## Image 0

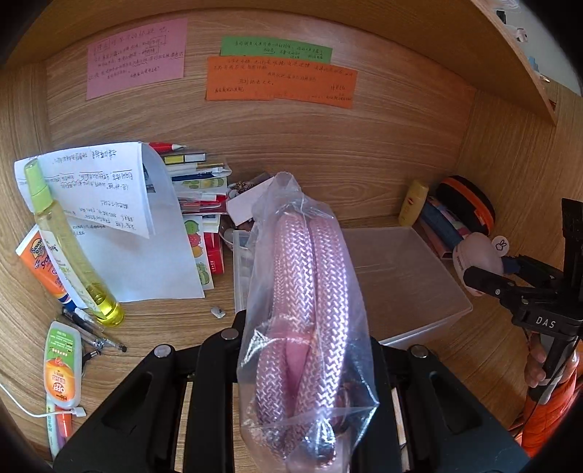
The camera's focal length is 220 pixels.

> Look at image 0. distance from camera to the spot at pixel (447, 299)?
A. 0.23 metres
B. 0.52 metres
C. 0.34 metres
A
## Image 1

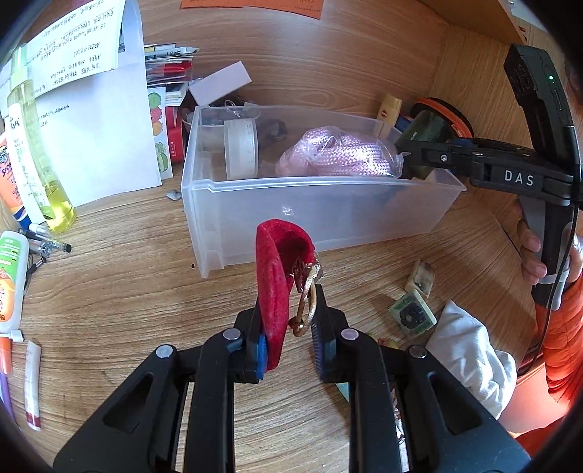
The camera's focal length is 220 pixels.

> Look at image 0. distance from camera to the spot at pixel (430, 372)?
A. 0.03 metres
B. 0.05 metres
B
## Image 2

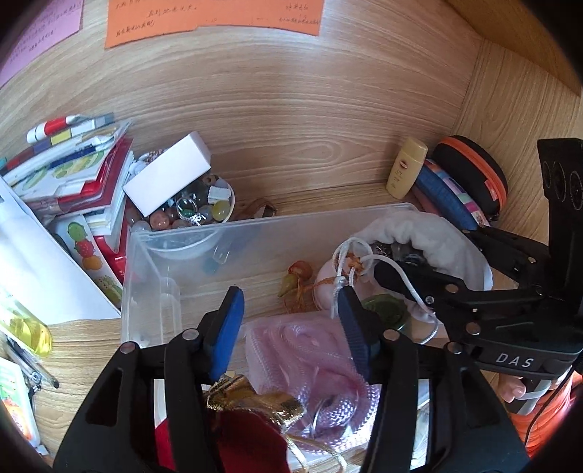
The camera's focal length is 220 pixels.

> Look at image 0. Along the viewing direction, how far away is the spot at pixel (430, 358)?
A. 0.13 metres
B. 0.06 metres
B
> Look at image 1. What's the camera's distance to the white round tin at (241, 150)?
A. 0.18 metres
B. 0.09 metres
A
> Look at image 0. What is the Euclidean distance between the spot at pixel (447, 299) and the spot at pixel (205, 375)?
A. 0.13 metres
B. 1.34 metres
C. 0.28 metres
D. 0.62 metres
C
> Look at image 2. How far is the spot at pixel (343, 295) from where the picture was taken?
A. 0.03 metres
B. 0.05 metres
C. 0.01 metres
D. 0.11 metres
D
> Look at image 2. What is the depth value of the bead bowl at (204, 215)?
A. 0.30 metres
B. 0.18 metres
B
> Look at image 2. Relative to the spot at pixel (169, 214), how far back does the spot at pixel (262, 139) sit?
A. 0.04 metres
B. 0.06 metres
B
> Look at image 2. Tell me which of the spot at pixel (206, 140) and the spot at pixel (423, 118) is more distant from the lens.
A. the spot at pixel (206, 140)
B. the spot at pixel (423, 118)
B
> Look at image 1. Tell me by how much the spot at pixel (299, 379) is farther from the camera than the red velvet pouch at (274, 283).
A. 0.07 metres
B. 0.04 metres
B
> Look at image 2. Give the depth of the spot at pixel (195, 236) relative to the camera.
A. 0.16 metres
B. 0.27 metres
A
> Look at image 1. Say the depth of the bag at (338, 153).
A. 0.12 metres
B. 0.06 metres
A
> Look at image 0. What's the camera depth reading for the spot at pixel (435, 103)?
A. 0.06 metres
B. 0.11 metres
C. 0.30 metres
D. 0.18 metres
C
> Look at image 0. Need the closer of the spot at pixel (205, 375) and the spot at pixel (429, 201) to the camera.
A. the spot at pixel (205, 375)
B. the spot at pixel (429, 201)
A
